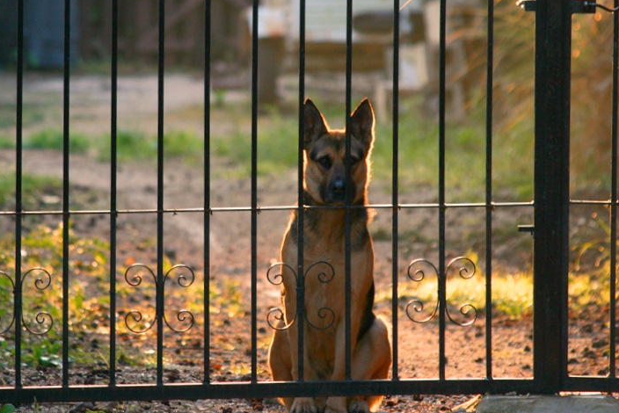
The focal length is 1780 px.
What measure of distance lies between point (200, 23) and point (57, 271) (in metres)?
43.7

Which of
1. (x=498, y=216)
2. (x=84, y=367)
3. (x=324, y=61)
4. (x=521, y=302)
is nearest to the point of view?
(x=84, y=367)

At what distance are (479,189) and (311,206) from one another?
12.0 m

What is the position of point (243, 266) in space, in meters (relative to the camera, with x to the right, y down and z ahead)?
(-0.67, 0.61, 17.95)

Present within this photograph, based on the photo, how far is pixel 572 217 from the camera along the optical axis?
18061 mm

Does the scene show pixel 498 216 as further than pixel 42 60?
No

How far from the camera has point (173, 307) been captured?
49.4 feet

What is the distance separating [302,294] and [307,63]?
107ft

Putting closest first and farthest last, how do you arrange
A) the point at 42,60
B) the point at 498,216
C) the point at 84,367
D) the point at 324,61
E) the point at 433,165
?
the point at 84,367 → the point at 498,216 → the point at 433,165 → the point at 324,61 → the point at 42,60

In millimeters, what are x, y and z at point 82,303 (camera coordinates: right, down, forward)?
(-1732, 740, 13526)

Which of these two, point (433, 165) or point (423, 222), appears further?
point (433, 165)

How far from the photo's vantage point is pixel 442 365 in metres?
8.76

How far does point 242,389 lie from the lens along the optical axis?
863 centimetres

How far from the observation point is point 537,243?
8758mm

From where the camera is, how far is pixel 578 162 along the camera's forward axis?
19.0 m

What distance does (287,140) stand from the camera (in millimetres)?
30326

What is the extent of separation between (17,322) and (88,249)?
8.17m

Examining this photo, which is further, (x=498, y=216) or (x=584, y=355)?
(x=498, y=216)

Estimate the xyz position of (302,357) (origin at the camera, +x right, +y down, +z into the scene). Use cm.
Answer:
(-3, 75, 878)

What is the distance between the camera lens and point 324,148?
388 inches

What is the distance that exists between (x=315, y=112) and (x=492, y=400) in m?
1.97

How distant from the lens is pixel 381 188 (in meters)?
23.3

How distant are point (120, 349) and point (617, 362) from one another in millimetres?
3315
